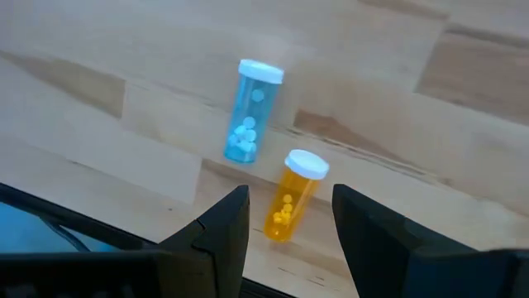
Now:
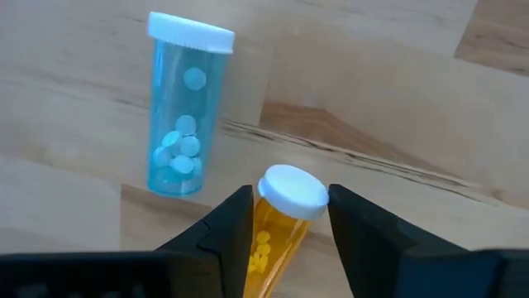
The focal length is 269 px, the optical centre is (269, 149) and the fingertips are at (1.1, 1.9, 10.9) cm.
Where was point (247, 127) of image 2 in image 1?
[285, 127]
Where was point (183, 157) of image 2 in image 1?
[245, 141]
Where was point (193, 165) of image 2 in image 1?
[251, 147]
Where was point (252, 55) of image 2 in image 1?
[293, 84]
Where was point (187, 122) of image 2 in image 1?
[250, 120]
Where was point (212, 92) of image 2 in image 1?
[268, 104]
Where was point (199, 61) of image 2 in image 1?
[262, 87]
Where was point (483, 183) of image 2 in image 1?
[437, 174]
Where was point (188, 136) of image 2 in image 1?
[250, 129]
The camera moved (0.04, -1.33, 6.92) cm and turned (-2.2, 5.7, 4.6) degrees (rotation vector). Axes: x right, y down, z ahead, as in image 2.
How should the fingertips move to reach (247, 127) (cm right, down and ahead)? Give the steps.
Match in image 1: (285, 127)
Lens distortion: small, but the point shifts too little to triangulate reliably
Depth ≈ 11.1 cm
Right of the camera = (x - centre x) · depth / focal length = (247 - 269) · 11.1 / 269 = -0.9 cm
Down from the camera = (y - centre y) · depth / focal length = (127 - 149) · 11.1 / 269 = -0.9 cm
Offset = (right, down, depth) - fingertips = (-0.9, -0.9, 11.1) - (1.1, 1.9, 10.9) = (-2.0, -2.8, 0.2) cm
Between the fingers? no
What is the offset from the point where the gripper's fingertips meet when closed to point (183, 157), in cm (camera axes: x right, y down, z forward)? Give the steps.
Match in image 1: (245, 141)
Lens distortion: small
Corrected for the turn = (245, 141) rotated by (2.2, -5.7, -4.6) degrees = (217, 134)
Parallax in x = 217 - 183 = 34 px
Pixels from centre = 217 - 269 = -52 px
Depth = (focal length · move right - pixels from centre · move ahead) / parallax = (269 · 0.04 - (-52) · 6.92) / 34 = (10.76 - (-359.84)) / 34 = 370.6 / 34 = 10.9 cm
Right of the camera = (x - centre x) · depth / focal length = (183 - 269) · 10.9 / 269 = -3.5 cm
Down from the camera = (y - centre y) · depth / focal length = (157 - 149) · 10.9 / 269 = 0.3 cm
Offset = (right, down, depth) - fingertips = (-3.5, 0.3, 10.9) - (1.1, 1.9, 10.9) = (-4.6, -1.6, 0.0) cm
Between the fingers? maybe
